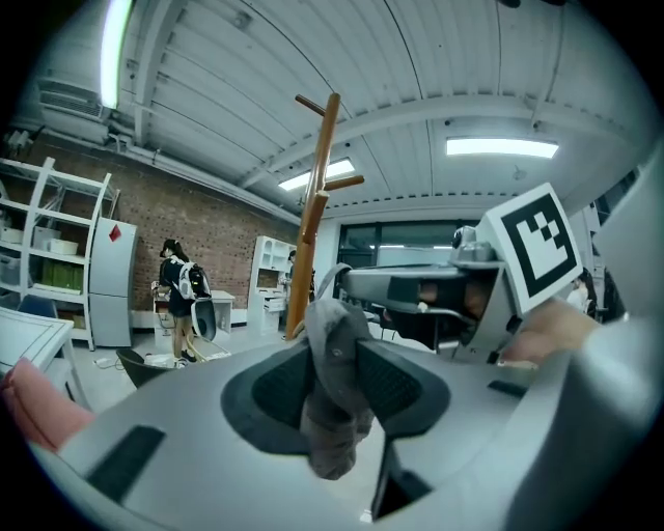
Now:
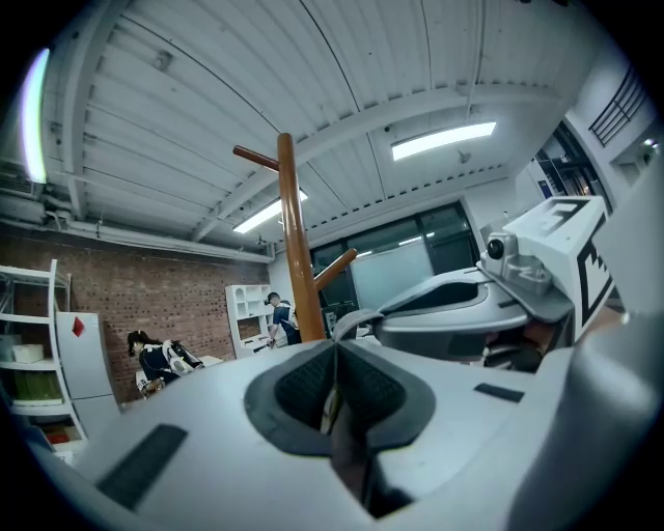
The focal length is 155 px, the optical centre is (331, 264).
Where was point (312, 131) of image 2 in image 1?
[373, 107]
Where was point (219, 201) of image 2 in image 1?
[272, 155]
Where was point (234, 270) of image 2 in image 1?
[270, 223]
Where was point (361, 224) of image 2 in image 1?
[401, 213]
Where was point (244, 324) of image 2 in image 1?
[264, 274]
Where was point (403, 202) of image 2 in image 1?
[448, 204]
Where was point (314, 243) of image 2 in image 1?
[349, 219]
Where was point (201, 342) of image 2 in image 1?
[221, 278]
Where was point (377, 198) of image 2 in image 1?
[424, 192]
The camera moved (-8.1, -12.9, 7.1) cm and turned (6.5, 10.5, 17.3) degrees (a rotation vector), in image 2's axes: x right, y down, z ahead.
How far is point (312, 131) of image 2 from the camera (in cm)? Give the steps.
Same point in image 1: (373, 107)
Lens distortion: too large to triangulate
Depth by eye ≈ 116.5 cm
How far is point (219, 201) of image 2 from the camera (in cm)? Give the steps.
Same point in image 1: (272, 155)
Lens distortion: too large to triangulate
Depth by eye ≈ 172.2 cm
